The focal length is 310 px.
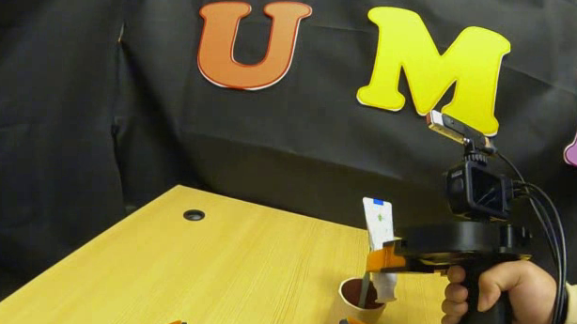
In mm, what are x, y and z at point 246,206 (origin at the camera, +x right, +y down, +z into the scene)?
(-105, 125, 744)

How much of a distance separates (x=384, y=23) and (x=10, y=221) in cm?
105.0

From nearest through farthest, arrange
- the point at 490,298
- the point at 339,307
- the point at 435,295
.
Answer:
1. the point at 490,298
2. the point at 339,307
3. the point at 435,295

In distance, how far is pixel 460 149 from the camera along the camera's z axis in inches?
24.24

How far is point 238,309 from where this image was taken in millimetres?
397

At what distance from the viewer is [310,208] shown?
29.40 inches

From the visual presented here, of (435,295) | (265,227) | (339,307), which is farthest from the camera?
(265,227)

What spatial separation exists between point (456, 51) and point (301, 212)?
0.60 meters

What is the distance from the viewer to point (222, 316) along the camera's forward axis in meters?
0.38

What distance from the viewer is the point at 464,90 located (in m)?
0.58

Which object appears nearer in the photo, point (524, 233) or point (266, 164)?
point (524, 233)

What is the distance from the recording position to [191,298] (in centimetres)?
40.0

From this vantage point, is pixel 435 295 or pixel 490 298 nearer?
pixel 490 298

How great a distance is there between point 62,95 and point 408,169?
33.29 inches

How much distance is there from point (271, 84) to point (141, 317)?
60.4 centimetres

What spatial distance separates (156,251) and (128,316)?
0.18 meters

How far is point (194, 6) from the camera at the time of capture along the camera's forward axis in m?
0.68

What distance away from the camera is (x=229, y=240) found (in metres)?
0.58

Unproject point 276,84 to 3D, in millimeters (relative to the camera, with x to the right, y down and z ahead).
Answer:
(-25, -211, 692)

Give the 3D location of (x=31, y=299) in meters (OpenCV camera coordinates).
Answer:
(-0.389, 0.215, 0.281)

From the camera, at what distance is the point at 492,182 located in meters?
0.23

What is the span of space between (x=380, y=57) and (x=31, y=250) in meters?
1.04

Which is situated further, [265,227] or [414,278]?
[265,227]
